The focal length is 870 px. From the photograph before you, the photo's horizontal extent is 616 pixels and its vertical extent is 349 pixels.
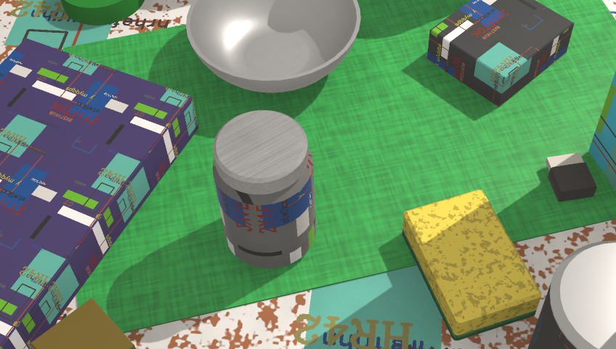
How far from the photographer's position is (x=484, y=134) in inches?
25.01

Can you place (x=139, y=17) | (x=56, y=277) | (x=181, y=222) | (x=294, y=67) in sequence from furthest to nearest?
(x=139, y=17), (x=294, y=67), (x=181, y=222), (x=56, y=277)

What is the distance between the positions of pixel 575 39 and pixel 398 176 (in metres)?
0.199

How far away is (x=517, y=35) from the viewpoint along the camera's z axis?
651 mm

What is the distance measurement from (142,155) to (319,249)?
0.135 m

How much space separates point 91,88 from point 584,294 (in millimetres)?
374

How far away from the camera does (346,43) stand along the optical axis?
26.08 inches

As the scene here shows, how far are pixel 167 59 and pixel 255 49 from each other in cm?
7.0

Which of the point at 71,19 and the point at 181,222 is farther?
the point at 71,19

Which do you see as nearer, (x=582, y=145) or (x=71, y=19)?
(x=582, y=145)

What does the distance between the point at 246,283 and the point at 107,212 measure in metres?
0.101

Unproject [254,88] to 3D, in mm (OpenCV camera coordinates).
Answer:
(-39, -62, 632)

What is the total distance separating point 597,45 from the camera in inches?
27.04

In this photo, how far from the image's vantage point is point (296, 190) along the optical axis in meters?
0.514

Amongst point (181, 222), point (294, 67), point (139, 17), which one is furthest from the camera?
point (139, 17)

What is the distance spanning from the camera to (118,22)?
2.382 ft

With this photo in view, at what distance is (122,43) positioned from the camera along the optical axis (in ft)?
2.324

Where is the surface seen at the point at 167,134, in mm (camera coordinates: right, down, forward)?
(-98, -27, 607)

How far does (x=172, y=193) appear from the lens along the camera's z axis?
24.11 inches

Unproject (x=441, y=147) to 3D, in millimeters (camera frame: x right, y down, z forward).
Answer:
(96, -19, 629)

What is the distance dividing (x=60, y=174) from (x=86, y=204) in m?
0.033

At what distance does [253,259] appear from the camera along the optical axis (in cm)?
55.9

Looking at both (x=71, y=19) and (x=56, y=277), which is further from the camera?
(x=71, y=19)
